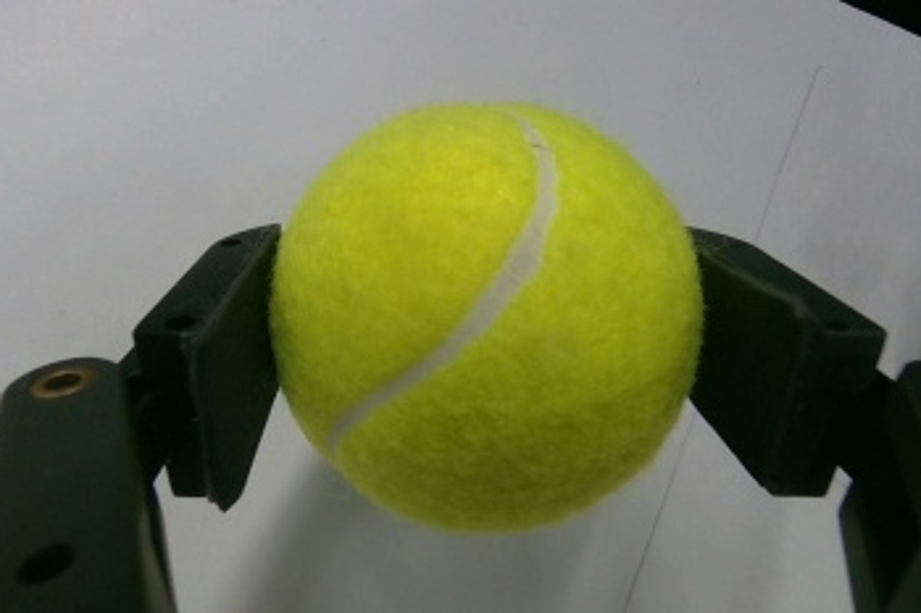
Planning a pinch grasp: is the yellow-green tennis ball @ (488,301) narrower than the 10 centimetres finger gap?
yes

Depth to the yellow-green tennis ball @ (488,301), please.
The estimated depth of the yellow-green tennis ball @ (488,301) from the camera is 71 millimetres.

